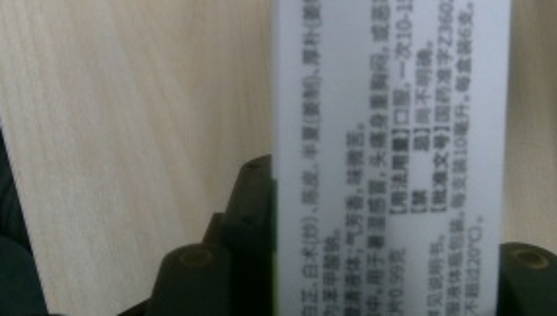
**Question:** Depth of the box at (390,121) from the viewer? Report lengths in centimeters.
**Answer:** Roughly 5.8 cm.

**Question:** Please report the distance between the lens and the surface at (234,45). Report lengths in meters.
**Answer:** Roughly 0.141 m.

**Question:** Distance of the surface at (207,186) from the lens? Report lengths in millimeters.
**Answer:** Roughly 147 mm.

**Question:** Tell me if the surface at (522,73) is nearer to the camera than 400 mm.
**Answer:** Yes.

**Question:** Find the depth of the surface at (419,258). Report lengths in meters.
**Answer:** Roughly 0.061 m.

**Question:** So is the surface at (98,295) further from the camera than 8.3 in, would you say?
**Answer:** No.

